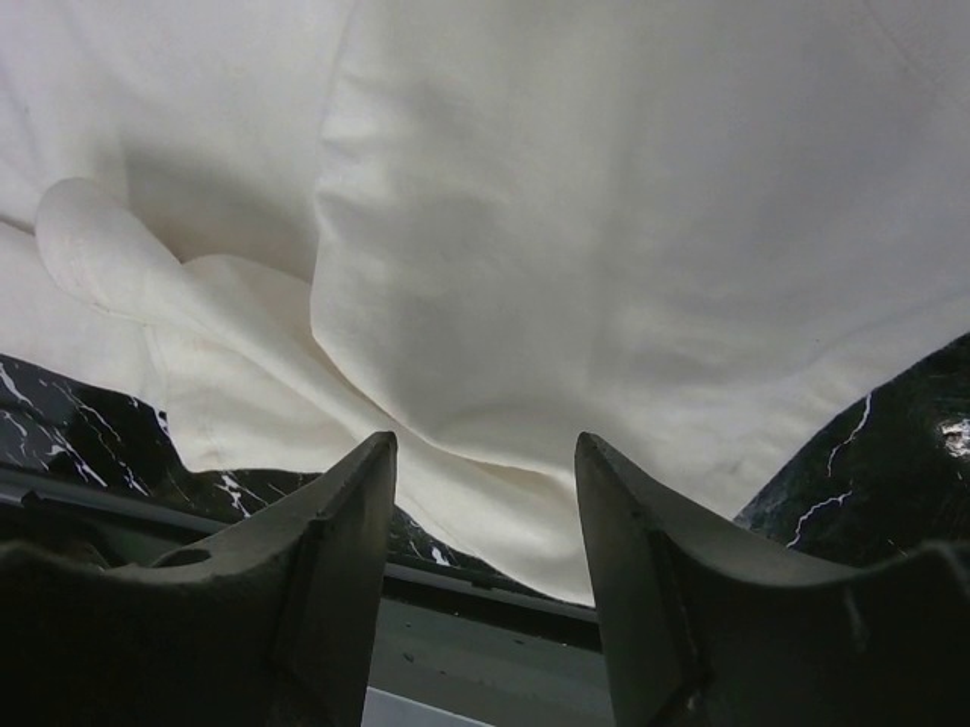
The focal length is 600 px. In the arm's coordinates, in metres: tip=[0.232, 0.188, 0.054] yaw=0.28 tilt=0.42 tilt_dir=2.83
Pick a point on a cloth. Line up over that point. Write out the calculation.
Cloth: at (490, 230)
Where the gripper would land: (512, 395)
Gap right in the picture ≈ -0.014 m
Gap up in the picture ≈ 0.038 m
Picture right, in the arm's axes = (cos(yaw), sin(yaw)) = (cos(0.28), sin(0.28)) = (0.961, 0.276)
Picture up, in the arm's axes = (-sin(yaw), cos(yaw)) = (-0.276, 0.961)
Move = gap right * picture right + gap up * picture up = -0.014 * (0.961, 0.276) + 0.038 * (-0.276, 0.961) = (-0.024, 0.033) m
New position = tip + move = (0.232, 0.188) + (-0.024, 0.033) = (0.208, 0.221) m
Length of the move = sqrt((-0.024)^2 + 0.033^2) = 0.041 m
Lined up before moving (within 0.02 m)? 0.041 >= 0.02, so no
